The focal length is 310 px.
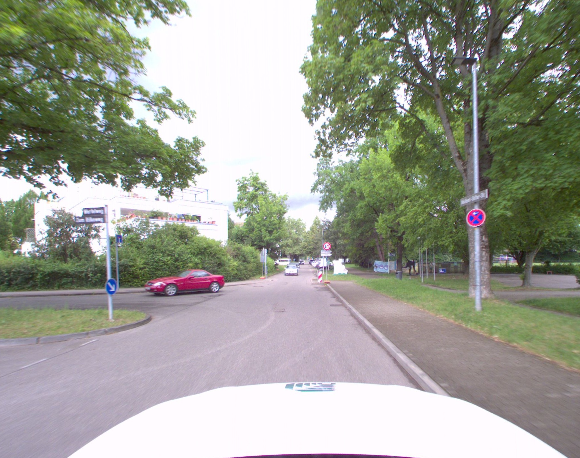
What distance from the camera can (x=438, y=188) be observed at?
506 inches

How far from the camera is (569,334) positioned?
186 inches

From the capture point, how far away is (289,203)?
173 ft

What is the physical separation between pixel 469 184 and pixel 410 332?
20.1 feet

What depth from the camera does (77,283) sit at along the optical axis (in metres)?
17.6

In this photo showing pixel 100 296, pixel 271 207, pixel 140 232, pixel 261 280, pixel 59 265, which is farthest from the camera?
pixel 271 207

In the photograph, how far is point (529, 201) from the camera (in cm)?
1412

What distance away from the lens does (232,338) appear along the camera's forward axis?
21.0 ft

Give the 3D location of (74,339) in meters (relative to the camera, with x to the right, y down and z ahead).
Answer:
(-4.46, 2.27, 6.48)

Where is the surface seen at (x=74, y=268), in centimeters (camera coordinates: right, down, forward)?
(-1191, 224, 1781)

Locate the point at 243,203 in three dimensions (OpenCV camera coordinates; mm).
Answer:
(-7166, -3737, 49777)

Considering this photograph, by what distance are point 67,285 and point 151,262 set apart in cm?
426

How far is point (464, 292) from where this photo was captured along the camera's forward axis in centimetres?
1033

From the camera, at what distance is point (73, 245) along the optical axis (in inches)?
775

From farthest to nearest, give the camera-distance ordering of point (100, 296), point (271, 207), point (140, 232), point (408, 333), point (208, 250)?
1. point (271, 207)
2. point (208, 250)
3. point (140, 232)
4. point (100, 296)
5. point (408, 333)

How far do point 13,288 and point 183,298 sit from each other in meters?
9.48

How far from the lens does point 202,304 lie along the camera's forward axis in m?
12.0

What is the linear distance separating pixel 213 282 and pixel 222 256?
24.7 ft

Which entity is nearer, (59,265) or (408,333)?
(408,333)

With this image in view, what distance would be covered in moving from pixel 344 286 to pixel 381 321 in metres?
11.1

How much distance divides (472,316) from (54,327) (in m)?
9.14

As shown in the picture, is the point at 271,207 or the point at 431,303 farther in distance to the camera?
the point at 271,207
